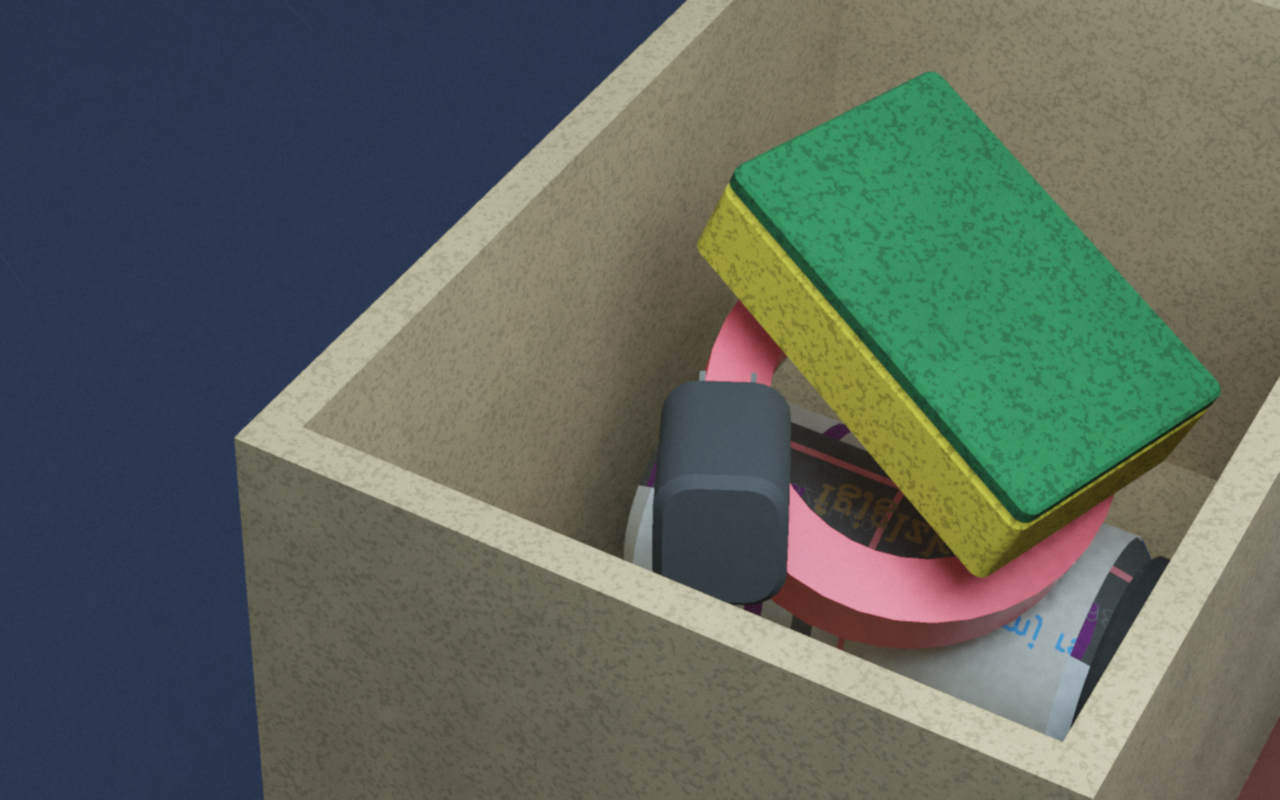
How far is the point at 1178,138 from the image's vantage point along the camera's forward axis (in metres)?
0.776

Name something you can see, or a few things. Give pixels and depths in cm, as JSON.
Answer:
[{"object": "sponge", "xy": [955, 319], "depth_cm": 65.2}]

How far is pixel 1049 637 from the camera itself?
0.701 m

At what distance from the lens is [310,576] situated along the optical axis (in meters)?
0.604

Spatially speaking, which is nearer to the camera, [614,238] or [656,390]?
[614,238]

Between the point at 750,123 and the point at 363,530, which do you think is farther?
the point at 750,123

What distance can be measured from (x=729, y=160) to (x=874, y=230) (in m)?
0.117

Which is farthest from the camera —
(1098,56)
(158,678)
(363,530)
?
(158,678)

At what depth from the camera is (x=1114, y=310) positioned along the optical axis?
0.668 meters

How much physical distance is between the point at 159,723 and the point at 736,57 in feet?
3.411

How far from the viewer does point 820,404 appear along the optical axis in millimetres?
861

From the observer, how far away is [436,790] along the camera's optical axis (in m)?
0.627

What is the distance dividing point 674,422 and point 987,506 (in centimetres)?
7.6

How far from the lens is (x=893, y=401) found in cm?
64.7

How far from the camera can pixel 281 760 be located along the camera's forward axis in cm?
65.3

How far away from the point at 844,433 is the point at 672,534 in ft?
0.445

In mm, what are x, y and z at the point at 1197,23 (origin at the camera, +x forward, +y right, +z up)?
(751, 154, 104)

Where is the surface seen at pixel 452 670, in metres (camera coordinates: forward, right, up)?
(0.598, -0.041, -0.060)
